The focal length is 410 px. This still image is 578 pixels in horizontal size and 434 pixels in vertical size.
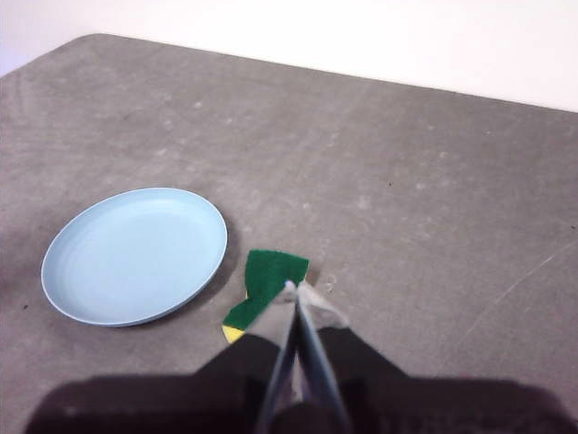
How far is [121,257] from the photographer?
48.6 cm

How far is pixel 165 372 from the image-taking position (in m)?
0.393

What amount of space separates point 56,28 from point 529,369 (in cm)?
117.8

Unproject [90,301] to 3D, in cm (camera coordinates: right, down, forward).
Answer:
(-20.8, 8.8, 44.2)

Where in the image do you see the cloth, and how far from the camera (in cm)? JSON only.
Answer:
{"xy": [269, 282], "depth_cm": 42.1}

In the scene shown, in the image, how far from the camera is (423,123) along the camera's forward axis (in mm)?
672

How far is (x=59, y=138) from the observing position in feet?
2.204

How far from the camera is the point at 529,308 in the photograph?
42.5 cm

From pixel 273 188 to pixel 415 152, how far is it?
22.5 centimetres

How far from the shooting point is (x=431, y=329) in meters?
0.414

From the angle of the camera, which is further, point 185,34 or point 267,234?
point 185,34

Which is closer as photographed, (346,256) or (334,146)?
(346,256)

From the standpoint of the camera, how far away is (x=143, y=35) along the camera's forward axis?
93.9cm

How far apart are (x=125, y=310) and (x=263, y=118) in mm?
396

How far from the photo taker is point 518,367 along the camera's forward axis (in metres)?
0.383

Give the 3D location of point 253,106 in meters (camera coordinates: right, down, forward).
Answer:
(-0.063, -0.195, 0.729)

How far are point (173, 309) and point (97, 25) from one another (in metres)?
0.836

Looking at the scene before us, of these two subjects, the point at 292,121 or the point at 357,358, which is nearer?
the point at 357,358
